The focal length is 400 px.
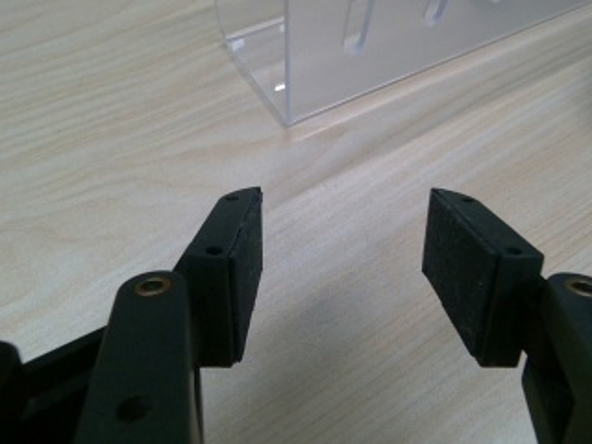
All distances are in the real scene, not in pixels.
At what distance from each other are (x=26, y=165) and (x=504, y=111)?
202 mm

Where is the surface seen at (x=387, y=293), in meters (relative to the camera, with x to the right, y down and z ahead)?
(0.031, 0.024, 0.135)

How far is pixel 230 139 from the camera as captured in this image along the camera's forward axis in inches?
6.61

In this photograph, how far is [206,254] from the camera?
0.077 meters

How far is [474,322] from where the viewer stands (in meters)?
0.082

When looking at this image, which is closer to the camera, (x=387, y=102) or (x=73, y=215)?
(x=73, y=215)

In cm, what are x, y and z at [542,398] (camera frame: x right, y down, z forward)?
(4.4, 3.1, 6.8)

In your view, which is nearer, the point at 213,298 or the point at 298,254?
the point at 213,298

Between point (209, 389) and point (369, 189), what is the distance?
90mm

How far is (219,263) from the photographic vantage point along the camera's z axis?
2.98 inches

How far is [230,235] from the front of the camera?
83 mm

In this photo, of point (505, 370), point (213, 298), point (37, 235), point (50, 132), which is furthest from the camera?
point (50, 132)

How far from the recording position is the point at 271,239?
14.5 cm

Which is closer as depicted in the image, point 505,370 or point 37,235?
point 505,370

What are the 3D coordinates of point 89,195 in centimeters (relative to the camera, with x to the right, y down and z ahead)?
(-7.7, -1.0, 15.4)

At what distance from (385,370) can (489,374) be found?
0.033 metres

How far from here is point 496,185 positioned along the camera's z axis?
0.157m

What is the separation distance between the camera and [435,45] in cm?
17.7

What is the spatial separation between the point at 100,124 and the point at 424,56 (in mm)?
144

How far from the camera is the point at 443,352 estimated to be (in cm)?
12.5

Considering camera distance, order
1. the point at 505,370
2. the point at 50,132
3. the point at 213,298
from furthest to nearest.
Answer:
1. the point at 50,132
2. the point at 505,370
3. the point at 213,298

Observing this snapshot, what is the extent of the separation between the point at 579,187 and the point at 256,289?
0.467 feet

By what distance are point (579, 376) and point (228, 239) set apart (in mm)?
63
